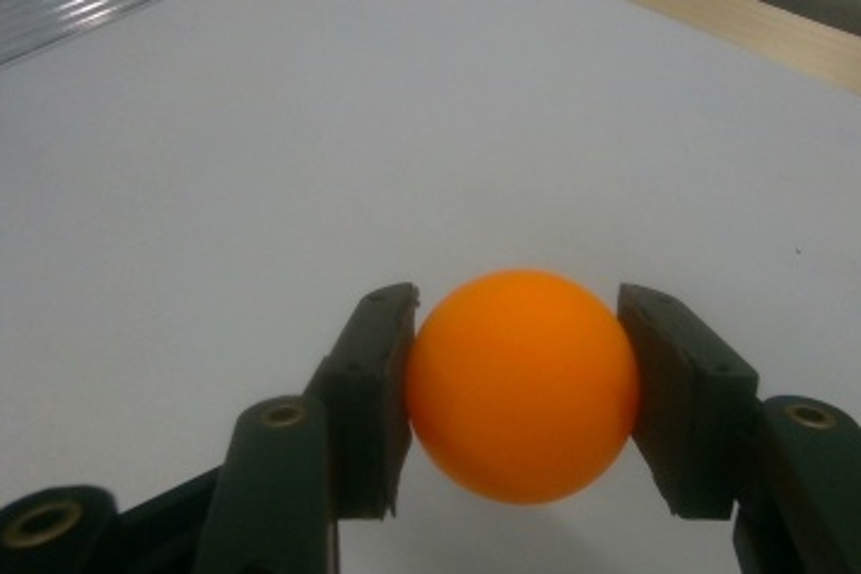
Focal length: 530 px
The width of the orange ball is 3.6 cm.
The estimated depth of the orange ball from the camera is 7.6 cm.
